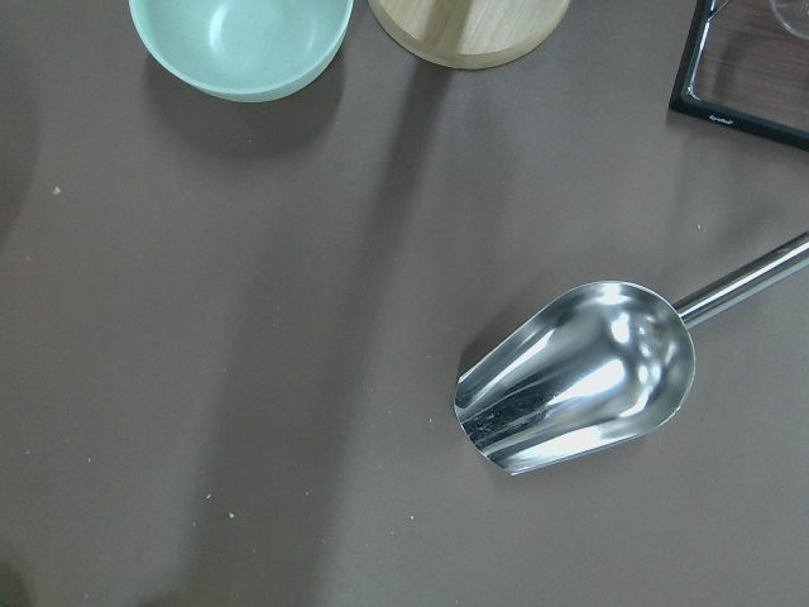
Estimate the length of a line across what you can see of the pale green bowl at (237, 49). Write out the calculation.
True size ≈ 11.0 cm
Edge pixels: (149, 51), (336, 51)
Size in the image = 336 − 149 = 187 px
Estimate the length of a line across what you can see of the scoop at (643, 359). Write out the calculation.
True size ≈ 8.8 cm
Edge pixels: (618, 282), (664, 420)
Size in the image = √((664 − 618)² + (420 − 282)²) = 145 px
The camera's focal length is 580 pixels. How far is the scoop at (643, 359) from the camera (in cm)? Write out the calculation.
Distance from the camera = focal length × true size / size in the image = 580 × 8.8 / 145 = 35.2 cm
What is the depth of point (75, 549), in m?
0.379
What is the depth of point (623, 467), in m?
0.386
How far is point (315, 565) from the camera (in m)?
0.380
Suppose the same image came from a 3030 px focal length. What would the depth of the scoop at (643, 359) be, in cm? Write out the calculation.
Distance from the camera = focal length × true size / size in the image = 3030 × 8.8 / 145 = 183.9 cm
